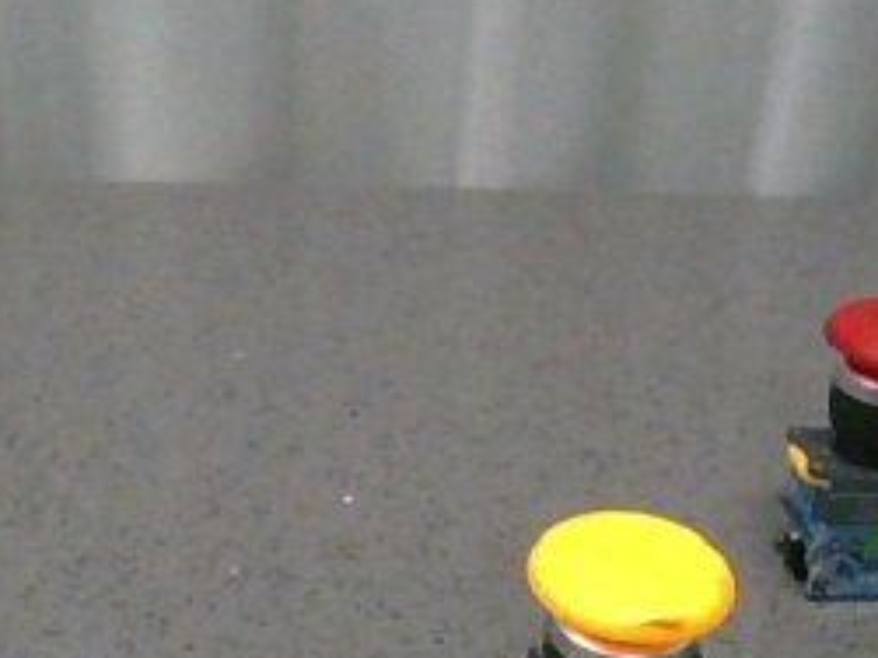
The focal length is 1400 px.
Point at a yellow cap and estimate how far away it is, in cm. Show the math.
Position in the image: (627, 579)
Edge pixels: (529, 582), (732, 582)
Size in the image = 732 − 529 = 203 px
True size ≈ 3.8 cm
Distance = focal length × true size / size in the image = 1400 × 3.8 / 203 = 26.2 cm
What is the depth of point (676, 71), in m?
0.665
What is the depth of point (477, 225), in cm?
64.0
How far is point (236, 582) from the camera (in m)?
0.385
